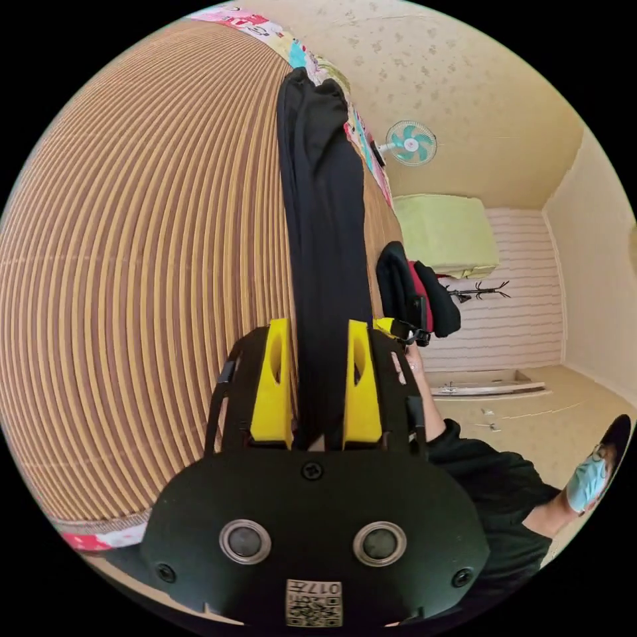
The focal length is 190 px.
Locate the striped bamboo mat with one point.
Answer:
(146, 252)

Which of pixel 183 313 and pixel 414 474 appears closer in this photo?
pixel 414 474

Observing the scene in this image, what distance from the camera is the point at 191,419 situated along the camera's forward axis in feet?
0.350

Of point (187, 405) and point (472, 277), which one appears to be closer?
point (187, 405)

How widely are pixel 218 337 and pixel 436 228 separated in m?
2.213

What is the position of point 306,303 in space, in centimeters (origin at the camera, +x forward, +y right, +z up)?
(23.8, -1.9, 2.7)

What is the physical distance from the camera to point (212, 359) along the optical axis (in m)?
0.130

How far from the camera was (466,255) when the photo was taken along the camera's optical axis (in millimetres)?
1549

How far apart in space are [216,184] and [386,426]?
0.724ft

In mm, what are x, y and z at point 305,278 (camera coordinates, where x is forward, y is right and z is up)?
(236, -21, 60)

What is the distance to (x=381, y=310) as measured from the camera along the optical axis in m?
0.527

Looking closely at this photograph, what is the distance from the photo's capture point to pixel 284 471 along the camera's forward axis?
4.5cm

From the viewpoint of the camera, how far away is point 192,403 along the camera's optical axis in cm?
11.0

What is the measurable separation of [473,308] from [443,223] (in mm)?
1141

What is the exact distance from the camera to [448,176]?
120.6 cm

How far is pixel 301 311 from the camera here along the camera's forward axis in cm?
22.9

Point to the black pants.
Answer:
(325, 219)

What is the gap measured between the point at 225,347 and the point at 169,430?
0.260 feet
